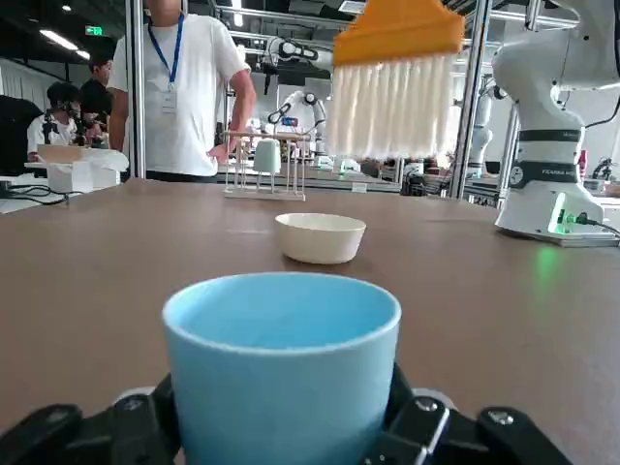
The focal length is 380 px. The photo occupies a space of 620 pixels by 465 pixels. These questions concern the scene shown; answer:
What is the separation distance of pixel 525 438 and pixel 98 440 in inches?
4.11

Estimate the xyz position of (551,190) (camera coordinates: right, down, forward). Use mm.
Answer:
(449, -89, 698)

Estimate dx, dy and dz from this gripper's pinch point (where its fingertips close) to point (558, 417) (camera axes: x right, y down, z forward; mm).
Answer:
(146, 50, 52)

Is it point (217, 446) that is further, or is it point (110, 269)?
point (110, 269)

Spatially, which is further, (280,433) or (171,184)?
(171,184)

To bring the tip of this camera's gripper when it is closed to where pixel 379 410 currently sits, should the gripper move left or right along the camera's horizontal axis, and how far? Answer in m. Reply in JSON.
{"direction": "right", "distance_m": 0.027}

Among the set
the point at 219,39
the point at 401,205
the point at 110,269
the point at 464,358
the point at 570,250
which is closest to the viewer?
the point at 464,358

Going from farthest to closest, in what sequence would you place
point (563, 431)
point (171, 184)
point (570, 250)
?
point (171, 184), point (570, 250), point (563, 431)

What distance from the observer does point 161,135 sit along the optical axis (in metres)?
1.491

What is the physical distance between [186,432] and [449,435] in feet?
0.231

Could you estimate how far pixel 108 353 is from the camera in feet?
0.787

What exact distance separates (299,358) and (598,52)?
774 millimetres

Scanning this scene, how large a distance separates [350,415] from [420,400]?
0.070 feet

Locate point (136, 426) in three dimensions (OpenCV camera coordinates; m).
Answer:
(-0.042, 0.046, 0.090)

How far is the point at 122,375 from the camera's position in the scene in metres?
0.218

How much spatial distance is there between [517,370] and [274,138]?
87.1 cm

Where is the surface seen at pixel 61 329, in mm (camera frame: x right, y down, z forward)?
(-178, 65, 265)

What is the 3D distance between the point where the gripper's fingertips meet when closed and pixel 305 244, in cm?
29.5

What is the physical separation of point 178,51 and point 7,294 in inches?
53.76

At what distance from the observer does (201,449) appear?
10.0cm

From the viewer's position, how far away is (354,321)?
0.143 m

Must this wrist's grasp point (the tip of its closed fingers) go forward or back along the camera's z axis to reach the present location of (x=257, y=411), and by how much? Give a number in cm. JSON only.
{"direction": "back", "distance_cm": 6.6}

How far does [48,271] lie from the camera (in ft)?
1.232

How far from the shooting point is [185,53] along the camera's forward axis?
4.718ft

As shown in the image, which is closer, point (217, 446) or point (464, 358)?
point (217, 446)

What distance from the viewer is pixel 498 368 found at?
10.01 inches

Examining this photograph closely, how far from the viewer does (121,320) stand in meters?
0.286
